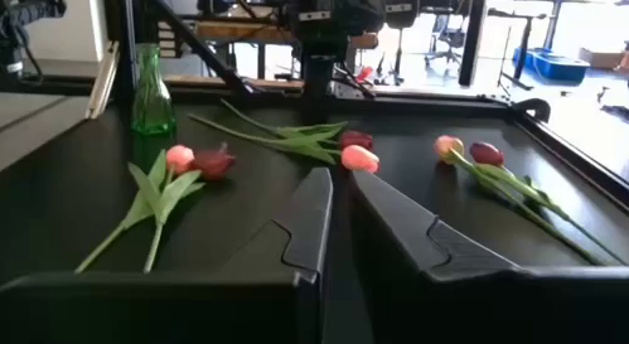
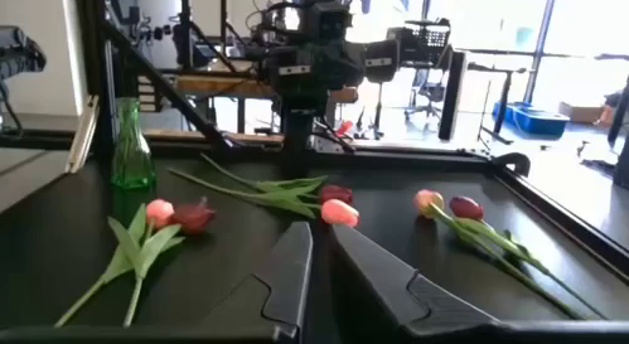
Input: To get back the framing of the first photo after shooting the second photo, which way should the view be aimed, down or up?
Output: Down.
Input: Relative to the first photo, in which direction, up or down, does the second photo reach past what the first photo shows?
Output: Up.
